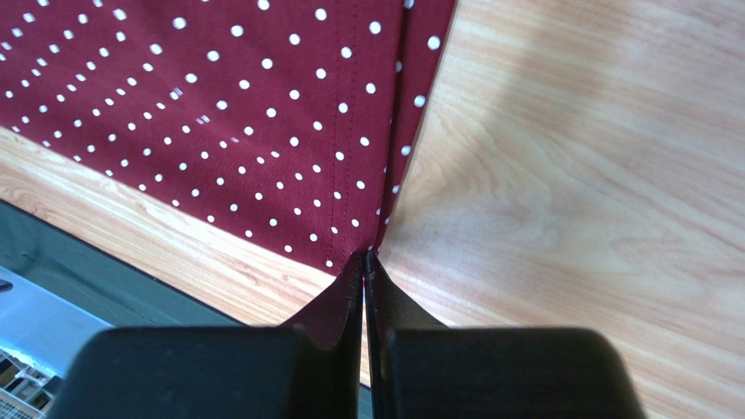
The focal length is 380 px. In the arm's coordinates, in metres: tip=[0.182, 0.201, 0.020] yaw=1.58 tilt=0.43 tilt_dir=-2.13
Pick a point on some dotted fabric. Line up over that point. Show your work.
Dotted fabric: at (236, 103)
Going straight down, the gripper lands at: (373, 238)
Gap right in the image ≈ -0.051 m
Gap up in the image ≈ 0.052 m
Image right, in the arm's axes = (cos(yaw), sin(yaw)) = (cos(1.58), sin(1.58)) = (-0.009, 1.000)
Image up, in the arm's axes = (-sin(yaw), cos(yaw)) = (-1.000, -0.009)
Move = gap right * image right + gap up * image up = -0.051 * (-0.009, 1.000) + 0.052 * (-1.000, -0.009) = (-0.052, -0.051) m
Goal = tip + move = (0.182, 0.201) + (-0.052, -0.051) = (0.130, 0.150) m
Length of the move = sqrt((-0.052)^2 + (-0.051)^2) = 0.073 m
Already lined up (within 0.02 m)? 0.073 >= 0.02, so no
